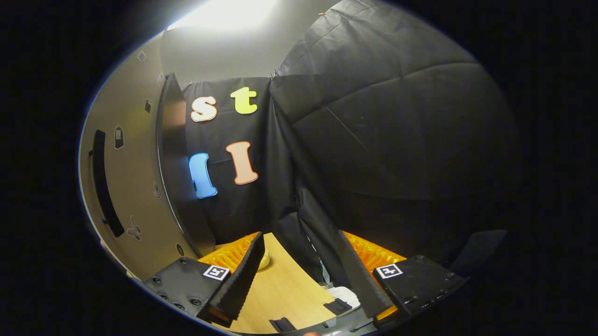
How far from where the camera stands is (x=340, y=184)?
604mm

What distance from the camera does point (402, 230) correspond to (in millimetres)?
360

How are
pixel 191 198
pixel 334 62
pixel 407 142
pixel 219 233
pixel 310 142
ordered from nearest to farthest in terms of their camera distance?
pixel 407 142
pixel 334 62
pixel 191 198
pixel 310 142
pixel 219 233

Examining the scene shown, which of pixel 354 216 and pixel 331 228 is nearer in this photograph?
pixel 354 216

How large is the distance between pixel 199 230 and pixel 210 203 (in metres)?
0.40

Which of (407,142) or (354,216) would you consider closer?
(407,142)

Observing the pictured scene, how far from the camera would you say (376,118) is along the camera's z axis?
0.35 metres

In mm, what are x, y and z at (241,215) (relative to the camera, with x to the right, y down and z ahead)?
(-386, 334, 894)

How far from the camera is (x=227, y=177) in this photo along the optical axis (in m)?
0.87

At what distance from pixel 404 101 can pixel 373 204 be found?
1.233 ft

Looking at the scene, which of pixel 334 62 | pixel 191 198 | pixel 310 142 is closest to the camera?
pixel 334 62

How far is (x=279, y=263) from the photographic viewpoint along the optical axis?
51.8 centimetres

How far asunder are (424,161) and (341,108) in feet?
1.06

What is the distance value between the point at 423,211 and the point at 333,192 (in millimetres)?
426

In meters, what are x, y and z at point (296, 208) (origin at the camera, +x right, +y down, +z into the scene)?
(-0.021, 0.305, 1.037)

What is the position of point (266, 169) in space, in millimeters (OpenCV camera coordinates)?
(-232, -14, 1023)

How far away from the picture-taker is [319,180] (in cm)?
78.5

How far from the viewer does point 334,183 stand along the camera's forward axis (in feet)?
2.11

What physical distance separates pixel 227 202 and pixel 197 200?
0.30m

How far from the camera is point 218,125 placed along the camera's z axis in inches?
33.50

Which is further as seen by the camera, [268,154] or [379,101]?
[268,154]

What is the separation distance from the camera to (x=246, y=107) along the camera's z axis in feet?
3.13

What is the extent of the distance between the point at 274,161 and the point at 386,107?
0.83m
